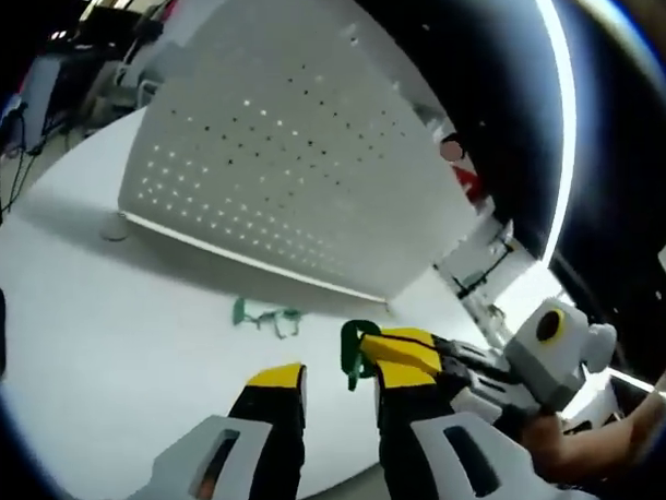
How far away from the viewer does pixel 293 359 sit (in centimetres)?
31.1

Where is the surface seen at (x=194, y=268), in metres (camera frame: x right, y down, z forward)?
(-0.206, 0.026, 0.303)

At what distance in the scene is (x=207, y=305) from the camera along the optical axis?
0.908ft

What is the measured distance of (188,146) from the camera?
0.759 ft

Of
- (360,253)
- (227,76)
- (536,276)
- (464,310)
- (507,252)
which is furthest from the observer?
(536,276)

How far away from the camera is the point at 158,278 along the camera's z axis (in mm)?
242

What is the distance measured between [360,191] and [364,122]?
118 mm

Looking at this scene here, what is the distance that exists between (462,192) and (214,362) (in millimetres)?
562

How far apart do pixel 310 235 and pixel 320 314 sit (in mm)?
154

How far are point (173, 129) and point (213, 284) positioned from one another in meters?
0.225

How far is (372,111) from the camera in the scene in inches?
11.12

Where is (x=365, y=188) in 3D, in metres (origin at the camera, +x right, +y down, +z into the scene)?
(0.053, -0.102, 0.373)

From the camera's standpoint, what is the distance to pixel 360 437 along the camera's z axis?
26.2cm

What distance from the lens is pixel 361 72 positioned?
0.237 m

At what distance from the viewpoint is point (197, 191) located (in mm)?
278

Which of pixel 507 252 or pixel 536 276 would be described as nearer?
pixel 507 252

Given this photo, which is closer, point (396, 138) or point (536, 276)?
point (396, 138)
